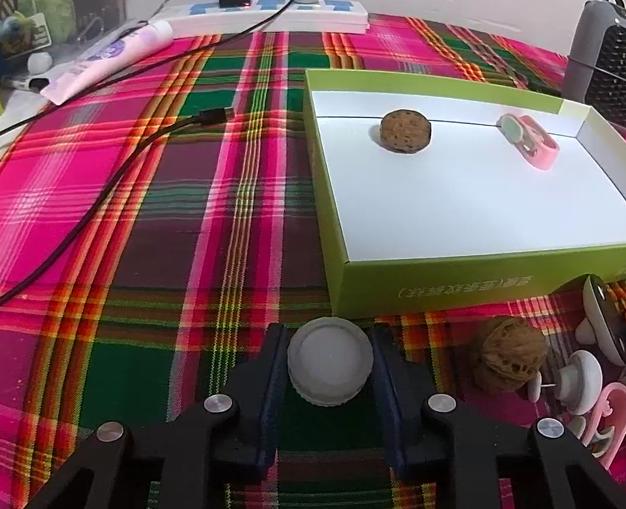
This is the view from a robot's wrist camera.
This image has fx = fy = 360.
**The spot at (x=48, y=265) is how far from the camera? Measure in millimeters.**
It's about 143 mm away.

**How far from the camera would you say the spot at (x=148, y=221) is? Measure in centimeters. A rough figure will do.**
The depth is 16 cm.

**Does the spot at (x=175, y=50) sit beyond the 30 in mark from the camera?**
No.

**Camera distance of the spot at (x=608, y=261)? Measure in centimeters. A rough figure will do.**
Its depth is about 13 cm.

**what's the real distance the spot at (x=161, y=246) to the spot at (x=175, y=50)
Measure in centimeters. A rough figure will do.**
Around 27 cm, point to point.

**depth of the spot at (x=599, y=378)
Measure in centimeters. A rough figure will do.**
It's roughly 10 cm from the lens.

